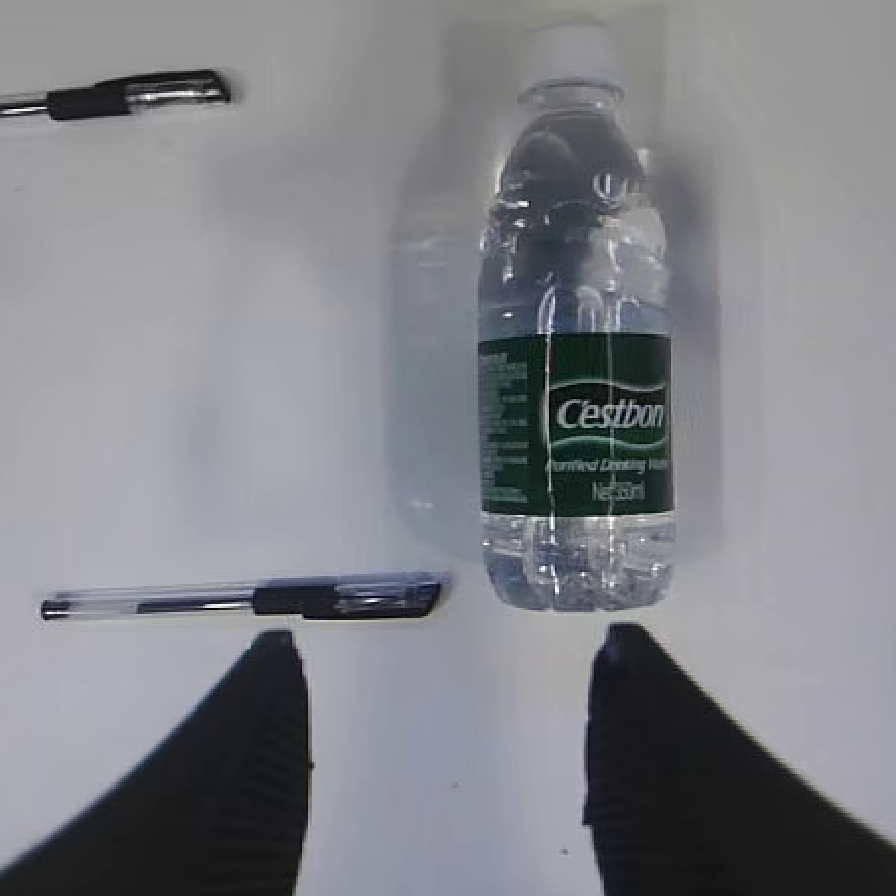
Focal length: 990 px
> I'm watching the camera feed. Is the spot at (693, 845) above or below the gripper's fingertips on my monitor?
below
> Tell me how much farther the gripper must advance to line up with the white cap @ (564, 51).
221 millimeters
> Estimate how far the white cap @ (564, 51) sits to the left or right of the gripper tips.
42 millimeters to the right
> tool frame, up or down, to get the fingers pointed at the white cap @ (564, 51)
up
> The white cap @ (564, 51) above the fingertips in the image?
yes
